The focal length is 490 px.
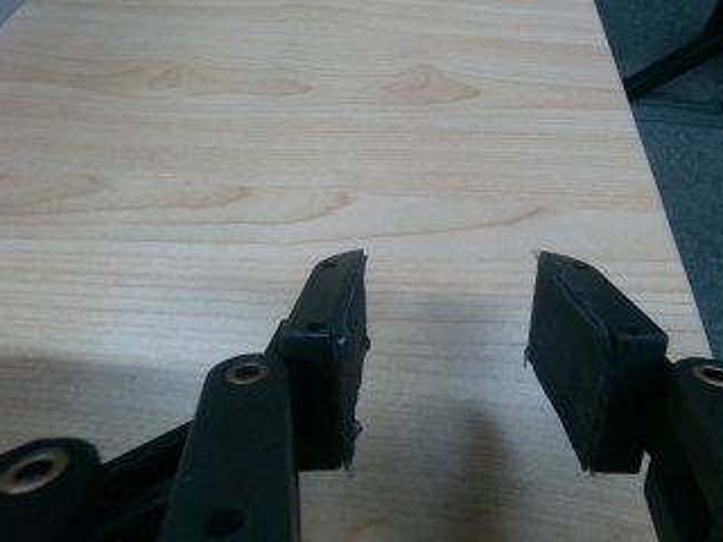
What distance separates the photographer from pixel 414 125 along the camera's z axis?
0.610 ft

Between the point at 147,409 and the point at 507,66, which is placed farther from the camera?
the point at 507,66

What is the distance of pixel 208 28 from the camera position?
225 millimetres

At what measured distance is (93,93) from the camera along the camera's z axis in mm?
199

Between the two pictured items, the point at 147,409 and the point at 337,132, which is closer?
the point at 147,409

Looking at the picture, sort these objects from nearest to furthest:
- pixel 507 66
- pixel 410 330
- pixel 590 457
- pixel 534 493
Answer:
1. pixel 590 457
2. pixel 534 493
3. pixel 410 330
4. pixel 507 66

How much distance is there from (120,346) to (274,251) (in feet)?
0.161

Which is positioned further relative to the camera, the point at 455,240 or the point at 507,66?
the point at 507,66

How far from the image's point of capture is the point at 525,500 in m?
0.112

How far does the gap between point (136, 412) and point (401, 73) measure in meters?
0.159

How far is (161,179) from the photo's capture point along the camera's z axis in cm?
17.2

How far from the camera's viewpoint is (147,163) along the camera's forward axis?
6.95 inches

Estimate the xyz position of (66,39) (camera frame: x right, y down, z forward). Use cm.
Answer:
(-12.6, -10.0, 22.1)

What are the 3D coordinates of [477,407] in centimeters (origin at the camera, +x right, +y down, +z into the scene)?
(3.0, 3.5, 12.4)

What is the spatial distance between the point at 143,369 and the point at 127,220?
2.12 inches

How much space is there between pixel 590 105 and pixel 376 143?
0.297 feet

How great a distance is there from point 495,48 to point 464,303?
134 millimetres

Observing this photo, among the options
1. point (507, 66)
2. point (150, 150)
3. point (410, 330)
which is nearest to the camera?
point (410, 330)

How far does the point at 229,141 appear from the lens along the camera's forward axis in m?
0.182

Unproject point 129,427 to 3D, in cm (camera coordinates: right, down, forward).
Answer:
(-5.6, 3.8, 12.5)

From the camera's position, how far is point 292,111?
0.628 ft

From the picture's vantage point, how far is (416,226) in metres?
0.158

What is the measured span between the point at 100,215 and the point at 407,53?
13.8cm
